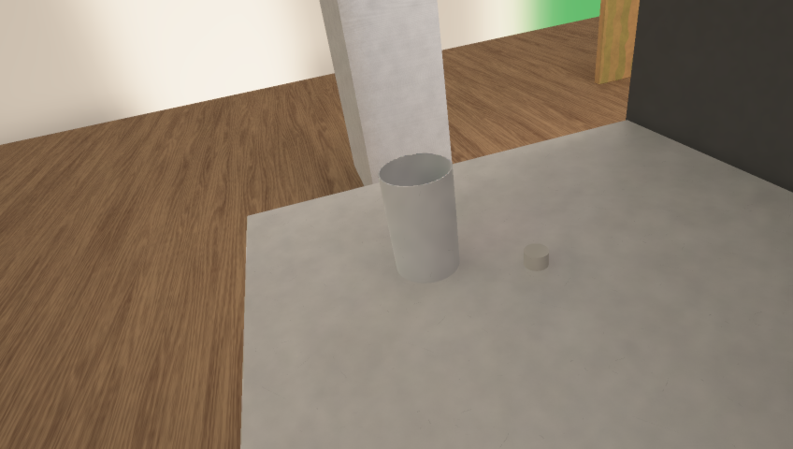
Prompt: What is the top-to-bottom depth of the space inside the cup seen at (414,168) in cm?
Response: 13

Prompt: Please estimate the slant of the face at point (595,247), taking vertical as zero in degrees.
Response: 90

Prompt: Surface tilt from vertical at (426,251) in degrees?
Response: 1

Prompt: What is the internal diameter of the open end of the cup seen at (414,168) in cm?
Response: 9

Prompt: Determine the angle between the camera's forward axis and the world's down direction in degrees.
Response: 58

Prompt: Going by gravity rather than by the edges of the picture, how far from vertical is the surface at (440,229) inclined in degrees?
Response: 1

